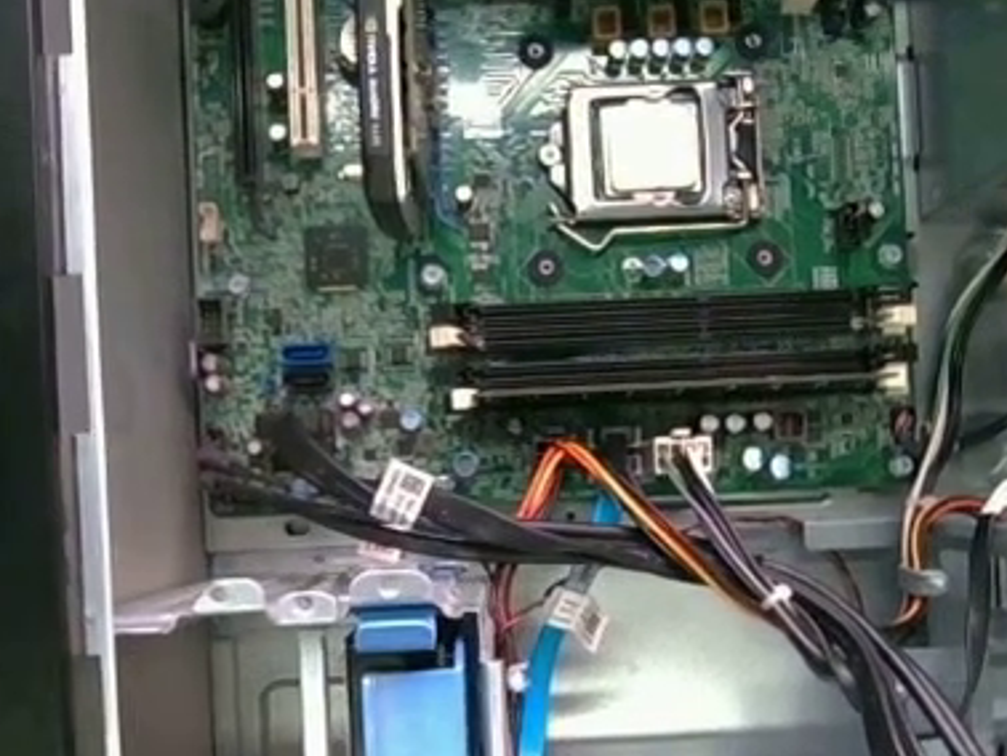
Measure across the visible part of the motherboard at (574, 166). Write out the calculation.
True span ≈ 24.3 cm
Edge pixels: (196, 174), (899, 161)
Apparent span = √((899 - 196)² + (174 - 161)²) = 703 px
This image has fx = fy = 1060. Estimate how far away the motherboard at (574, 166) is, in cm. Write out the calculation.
Depth = focal length · true span / apparent span = 1060 · 24.3 / 703 = 36.6 cm
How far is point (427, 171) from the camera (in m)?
0.33
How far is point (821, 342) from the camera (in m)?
0.36
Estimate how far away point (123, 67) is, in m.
0.29
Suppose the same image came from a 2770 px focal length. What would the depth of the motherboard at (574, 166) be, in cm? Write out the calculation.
Depth = focal length · true span / apparent span = 2770 · 24.3 / 703 = 95.7 cm
